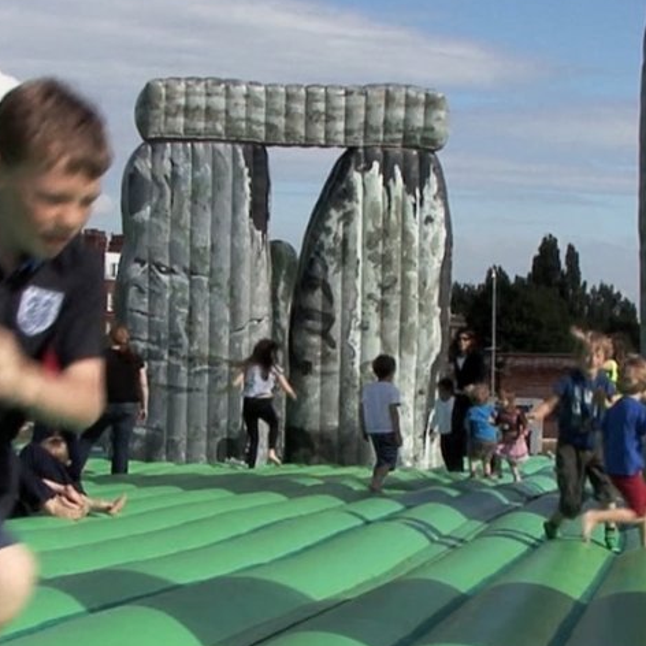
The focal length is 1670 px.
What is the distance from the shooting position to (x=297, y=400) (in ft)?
40.8

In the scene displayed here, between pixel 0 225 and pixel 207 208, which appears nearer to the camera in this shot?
pixel 0 225

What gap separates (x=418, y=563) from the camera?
579cm

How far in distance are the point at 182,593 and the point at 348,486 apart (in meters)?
4.74

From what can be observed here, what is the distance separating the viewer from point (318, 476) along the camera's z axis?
9.90 metres

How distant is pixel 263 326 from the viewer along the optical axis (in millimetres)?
12433

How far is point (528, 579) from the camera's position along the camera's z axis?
16.4 feet

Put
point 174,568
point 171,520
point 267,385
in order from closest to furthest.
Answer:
point 174,568 → point 171,520 → point 267,385

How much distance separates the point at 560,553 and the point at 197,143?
684 centimetres

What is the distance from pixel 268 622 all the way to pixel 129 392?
5.65m

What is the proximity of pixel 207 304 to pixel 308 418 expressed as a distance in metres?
1.14

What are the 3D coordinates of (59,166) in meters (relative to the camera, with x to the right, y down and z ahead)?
(-0.33, -0.20, 2.08)

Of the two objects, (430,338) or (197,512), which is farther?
(430,338)

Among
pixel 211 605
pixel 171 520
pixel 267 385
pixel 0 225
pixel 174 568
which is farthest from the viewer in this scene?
pixel 267 385

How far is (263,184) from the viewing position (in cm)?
1232

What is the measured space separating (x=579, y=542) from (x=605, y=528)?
1.52ft

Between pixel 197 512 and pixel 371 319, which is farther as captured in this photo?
pixel 371 319

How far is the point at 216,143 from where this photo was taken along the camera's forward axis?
39.9ft

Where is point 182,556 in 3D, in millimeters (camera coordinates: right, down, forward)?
(-448, 745, 5302)

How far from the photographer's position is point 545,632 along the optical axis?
13.6 ft

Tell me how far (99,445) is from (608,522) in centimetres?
707

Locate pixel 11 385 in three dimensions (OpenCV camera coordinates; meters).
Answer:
(-0.37, 0.07, 1.95)

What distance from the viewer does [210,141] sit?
39.9 ft
